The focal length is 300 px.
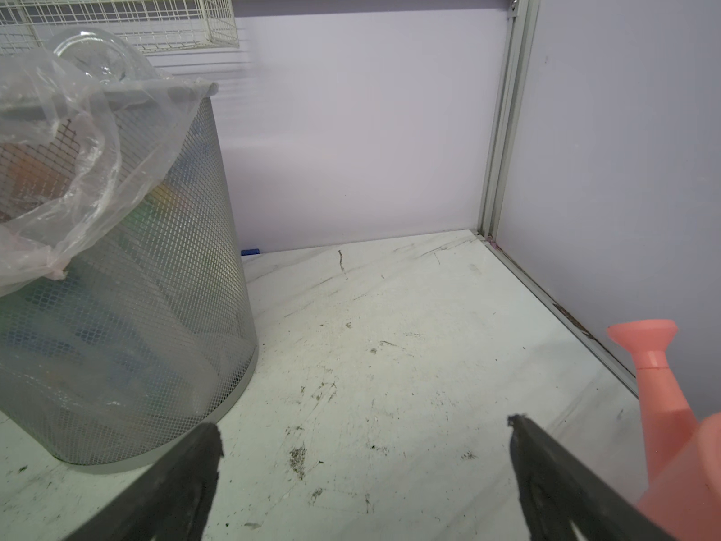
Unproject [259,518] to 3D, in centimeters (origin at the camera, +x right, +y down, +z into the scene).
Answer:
(-8.1, 18.6, 24.9)

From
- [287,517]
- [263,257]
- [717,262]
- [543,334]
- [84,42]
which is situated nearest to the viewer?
[84,42]

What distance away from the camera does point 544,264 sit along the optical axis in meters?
0.529

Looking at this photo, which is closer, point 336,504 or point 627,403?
point 336,504

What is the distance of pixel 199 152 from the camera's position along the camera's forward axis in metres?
0.228

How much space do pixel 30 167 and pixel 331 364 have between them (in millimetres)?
300

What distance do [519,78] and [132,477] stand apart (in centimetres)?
71.8

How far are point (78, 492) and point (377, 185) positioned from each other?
21.58 inches

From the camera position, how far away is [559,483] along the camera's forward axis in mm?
72

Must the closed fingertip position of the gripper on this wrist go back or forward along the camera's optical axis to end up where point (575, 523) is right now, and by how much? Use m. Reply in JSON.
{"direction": "back", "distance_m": 0.028}

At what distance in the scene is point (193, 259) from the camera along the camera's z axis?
9.59 inches

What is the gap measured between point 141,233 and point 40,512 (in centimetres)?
25.2

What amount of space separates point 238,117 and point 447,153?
38.4 cm

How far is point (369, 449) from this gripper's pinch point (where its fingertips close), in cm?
22.2

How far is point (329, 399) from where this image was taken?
0.333m

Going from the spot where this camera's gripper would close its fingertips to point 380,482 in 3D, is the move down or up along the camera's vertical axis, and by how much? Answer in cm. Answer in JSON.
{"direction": "down", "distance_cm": 12.3}

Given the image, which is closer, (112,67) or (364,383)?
(112,67)

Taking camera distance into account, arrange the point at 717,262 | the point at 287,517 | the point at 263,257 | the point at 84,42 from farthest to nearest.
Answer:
the point at 263,257 → the point at 717,262 → the point at 287,517 → the point at 84,42

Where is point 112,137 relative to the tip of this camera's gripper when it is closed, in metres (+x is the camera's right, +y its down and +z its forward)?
(-0.129, -0.113, 0.062)

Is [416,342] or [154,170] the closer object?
[154,170]

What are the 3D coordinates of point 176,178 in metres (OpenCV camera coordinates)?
(-0.128, -0.060, 0.210)

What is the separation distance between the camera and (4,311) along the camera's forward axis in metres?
0.172

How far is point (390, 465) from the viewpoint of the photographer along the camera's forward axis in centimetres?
27.7

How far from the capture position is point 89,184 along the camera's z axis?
159 millimetres

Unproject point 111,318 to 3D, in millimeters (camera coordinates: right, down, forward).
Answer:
(-167, 30, 205)

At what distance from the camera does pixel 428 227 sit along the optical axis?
2.175 feet

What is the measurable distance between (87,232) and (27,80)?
0.068 m
